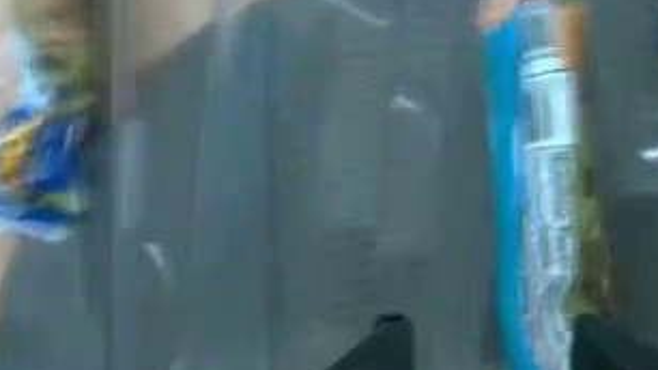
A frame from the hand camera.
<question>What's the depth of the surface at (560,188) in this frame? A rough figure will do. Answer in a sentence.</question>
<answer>The surface at (560,188) sits about 20 cm away.</answer>
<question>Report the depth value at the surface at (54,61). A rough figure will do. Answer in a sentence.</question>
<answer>It's roughly 27 cm from the lens.</answer>
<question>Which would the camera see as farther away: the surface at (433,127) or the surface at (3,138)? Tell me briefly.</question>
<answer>The surface at (3,138).</answer>
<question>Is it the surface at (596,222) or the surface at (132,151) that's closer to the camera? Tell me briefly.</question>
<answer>the surface at (596,222)</answer>
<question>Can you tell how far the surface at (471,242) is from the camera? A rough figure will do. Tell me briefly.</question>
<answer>About 22 cm.</answer>
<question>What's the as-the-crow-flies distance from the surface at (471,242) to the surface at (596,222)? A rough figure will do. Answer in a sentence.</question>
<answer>It comes to 4 cm.</answer>
